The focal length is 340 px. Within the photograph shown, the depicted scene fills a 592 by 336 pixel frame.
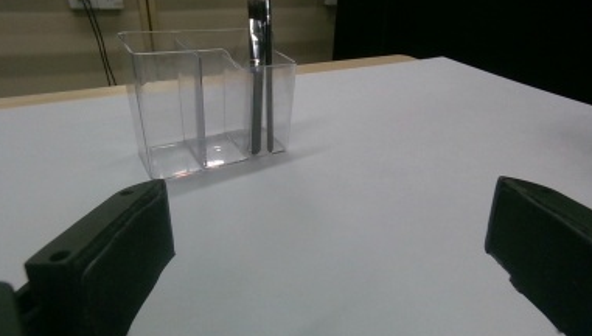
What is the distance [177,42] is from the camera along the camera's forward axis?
267mm

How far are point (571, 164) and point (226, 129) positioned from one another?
0.363 meters

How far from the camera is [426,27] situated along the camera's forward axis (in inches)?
50.89

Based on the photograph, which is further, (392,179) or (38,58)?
(38,58)

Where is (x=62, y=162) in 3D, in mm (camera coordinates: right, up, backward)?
(-194, 4, -279)

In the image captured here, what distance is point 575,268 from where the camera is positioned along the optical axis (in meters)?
0.067

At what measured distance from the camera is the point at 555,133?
42.6cm

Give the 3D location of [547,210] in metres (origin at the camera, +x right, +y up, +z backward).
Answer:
(0.055, -0.009, -0.073)

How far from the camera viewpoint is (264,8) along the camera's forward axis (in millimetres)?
301

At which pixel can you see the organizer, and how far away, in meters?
(199, 106), 0.252 meters

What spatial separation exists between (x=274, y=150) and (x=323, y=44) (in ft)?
5.833

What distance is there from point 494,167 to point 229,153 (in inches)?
10.39

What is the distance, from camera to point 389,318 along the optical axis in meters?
0.186

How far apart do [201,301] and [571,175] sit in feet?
1.220

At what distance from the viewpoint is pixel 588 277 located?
0.064m

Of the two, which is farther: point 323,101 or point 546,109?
point 546,109

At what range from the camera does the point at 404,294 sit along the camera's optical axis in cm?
20.0

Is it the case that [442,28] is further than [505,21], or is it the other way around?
[442,28]
